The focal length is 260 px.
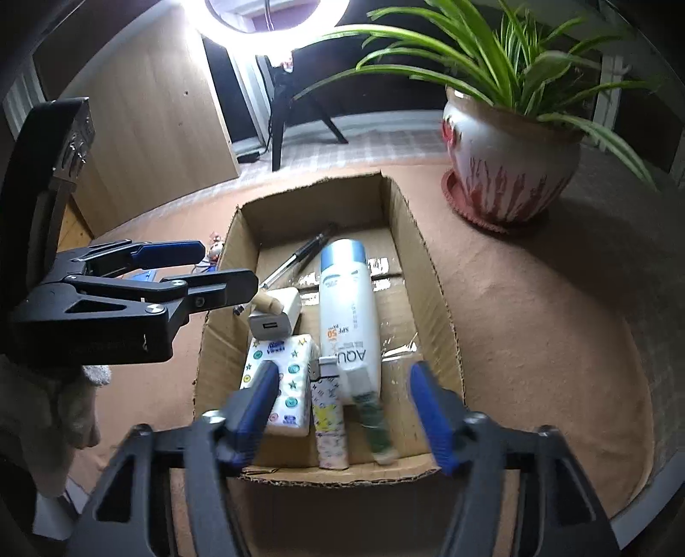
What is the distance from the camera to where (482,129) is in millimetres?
174

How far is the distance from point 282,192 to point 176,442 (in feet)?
0.829

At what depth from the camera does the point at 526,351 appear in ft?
0.622

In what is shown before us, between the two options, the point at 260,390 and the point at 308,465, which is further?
the point at 308,465

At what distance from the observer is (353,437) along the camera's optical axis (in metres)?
0.177

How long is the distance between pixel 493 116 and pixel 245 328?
0.296 meters

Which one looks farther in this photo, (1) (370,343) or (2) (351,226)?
(2) (351,226)

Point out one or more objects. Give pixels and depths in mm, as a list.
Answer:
- white charger (278,318): 198 mm
- cardboard box (433,274): 175 mm
- lighter (328,410): 168 mm
- green lip-balm tube (376,426): 169 mm

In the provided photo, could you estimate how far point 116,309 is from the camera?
7.1 centimetres

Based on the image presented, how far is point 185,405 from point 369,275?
0.220 m

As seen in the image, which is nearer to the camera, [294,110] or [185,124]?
[185,124]

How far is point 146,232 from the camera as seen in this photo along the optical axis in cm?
41.9

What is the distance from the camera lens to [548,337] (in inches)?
7.49

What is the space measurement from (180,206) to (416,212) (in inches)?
17.85

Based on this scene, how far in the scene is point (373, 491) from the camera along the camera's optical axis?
0.156 metres

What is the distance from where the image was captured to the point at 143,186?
0.434 m

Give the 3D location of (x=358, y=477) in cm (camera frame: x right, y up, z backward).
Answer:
(0.8, -9.7, -11.9)

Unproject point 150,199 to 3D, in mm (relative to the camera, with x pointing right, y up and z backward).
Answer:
(-447, 224, -460)
